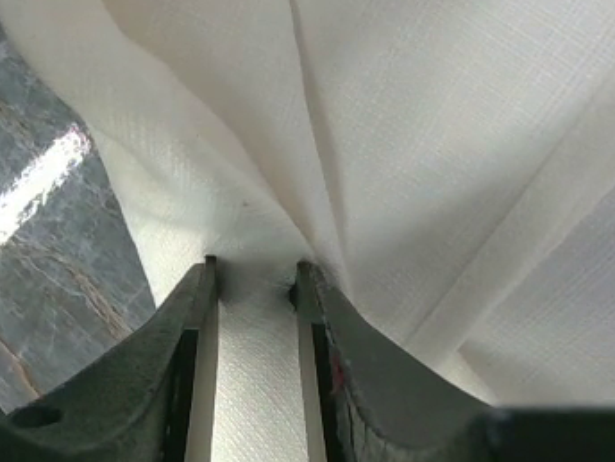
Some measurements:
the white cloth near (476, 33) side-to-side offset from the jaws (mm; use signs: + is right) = +39
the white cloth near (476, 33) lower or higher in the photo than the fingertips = higher
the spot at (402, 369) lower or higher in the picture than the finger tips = lower
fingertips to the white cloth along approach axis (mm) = 21
